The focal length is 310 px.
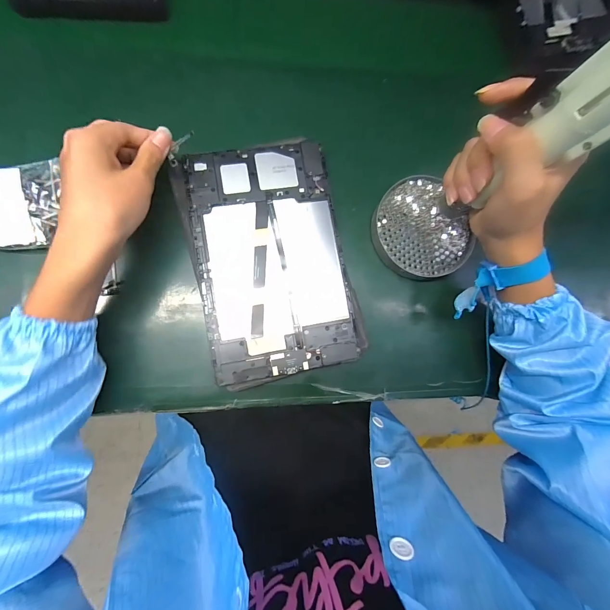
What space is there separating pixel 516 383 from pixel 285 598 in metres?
0.29

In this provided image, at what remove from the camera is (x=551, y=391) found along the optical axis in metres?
0.29

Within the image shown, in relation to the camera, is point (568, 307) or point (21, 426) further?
point (568, 307)

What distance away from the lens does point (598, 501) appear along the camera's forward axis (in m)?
0.24

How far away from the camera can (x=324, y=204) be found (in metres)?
0.33

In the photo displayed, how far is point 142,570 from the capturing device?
24.2 cm

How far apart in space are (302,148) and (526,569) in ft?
1.41

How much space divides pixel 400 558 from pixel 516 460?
15.6 cm

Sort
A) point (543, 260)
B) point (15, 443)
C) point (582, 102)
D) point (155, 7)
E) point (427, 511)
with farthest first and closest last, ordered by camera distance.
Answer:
point (155, 7) → point (427, 511) → point (543, 260) → point (15, 443) → point (582, 102)

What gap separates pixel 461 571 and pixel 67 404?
34.1 cm

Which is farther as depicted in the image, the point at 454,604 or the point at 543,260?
the point at 543,260

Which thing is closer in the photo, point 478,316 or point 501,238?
point 501,238

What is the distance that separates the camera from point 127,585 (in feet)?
0.74

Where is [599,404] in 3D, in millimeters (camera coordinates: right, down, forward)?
(251, 85, 262)

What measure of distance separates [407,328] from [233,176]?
0.838 ft

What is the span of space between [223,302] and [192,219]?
0.303ft

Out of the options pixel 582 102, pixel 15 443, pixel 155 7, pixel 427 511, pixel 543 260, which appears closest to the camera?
pixel 582 102

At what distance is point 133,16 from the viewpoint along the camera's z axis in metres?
0.34

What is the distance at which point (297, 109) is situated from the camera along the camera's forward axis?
15.46 inches

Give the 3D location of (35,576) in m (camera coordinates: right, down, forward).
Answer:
(-0.185, 0.187, 0.211)

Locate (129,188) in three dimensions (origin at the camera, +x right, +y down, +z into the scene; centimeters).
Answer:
(-13.7, -9.1, 24.0)

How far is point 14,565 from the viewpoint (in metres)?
0.20

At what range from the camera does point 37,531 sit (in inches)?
8.67
